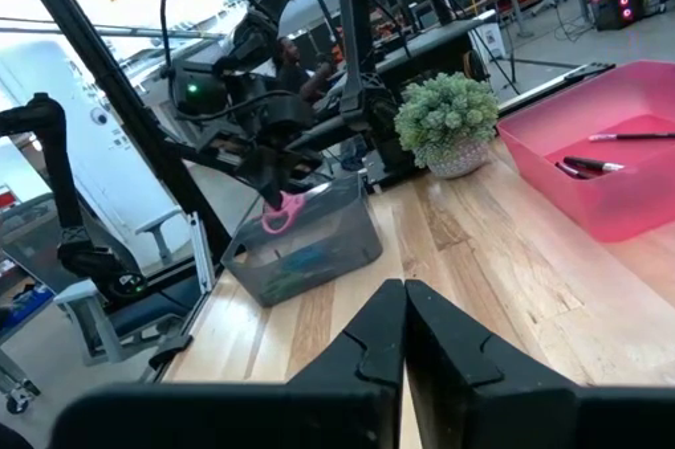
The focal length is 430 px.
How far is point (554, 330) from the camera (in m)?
0.31
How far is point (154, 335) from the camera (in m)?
1.79
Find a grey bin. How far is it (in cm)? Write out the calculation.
Pixel: (293, 260)
Opposite edges: (232, 274), (368, 213)
Size in the image = sqrt((368 - 232)^2 + (274 - 213)^2) = 149 px
Real size ≈ 19.0 cm
Distance = focal length * real size / size in the image = 430 * 19.0 / 149 = 54.8 cm
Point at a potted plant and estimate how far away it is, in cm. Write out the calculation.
Pixel: (447, 115)
Opposite edges: (431, 171), (461, 75)
Size in the image = sqrt((461 - 431)^2 + (171 - 75)^2) = 101 px
Real size ≈ 13.7 cm
Distance = focal length * real size / size in the image = 430 * 13.7 / 101 = 58.3 cm
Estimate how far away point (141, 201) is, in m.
4.25
